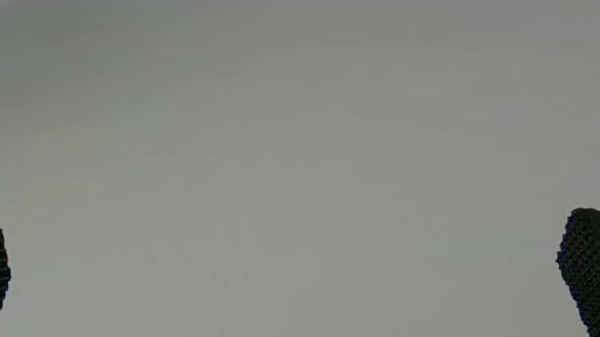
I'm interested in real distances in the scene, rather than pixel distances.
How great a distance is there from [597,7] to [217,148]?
28.9 centimetres

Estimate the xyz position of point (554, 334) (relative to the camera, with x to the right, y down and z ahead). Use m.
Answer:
(0.101, 0.067, 0.310)

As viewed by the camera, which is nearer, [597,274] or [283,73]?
[597,274]

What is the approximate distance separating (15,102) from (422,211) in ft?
0.850

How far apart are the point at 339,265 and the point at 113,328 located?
0.339ft

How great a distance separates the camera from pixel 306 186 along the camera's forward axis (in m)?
0.389

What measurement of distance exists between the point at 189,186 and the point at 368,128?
0.353 feet

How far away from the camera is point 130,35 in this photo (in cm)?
53.9

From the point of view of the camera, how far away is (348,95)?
0.462 metres

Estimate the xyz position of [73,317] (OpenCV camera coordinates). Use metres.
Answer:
(-0.098, 0.064, 0.317)

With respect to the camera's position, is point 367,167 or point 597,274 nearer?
point 597,274

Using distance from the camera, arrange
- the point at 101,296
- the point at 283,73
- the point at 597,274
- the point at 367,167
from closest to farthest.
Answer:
the point at 597,274 < the point at 101,296 < the point at 367,167 < the point at 283,73

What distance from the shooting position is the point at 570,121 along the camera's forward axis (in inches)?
17.06

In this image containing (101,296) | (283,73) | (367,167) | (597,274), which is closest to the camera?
(597,274)

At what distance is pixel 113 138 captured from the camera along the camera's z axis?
0.430 meters

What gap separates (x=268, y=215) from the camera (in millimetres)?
370

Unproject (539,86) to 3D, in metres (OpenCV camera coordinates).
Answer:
(0.136, -0.046, 0.465)

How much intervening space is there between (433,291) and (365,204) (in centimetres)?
6.5

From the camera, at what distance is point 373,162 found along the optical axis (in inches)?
15.97

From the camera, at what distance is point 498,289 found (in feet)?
1.081

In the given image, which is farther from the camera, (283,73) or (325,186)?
(283,73)

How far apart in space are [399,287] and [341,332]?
3.7 centimetres

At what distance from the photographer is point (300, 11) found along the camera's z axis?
0.557 meters
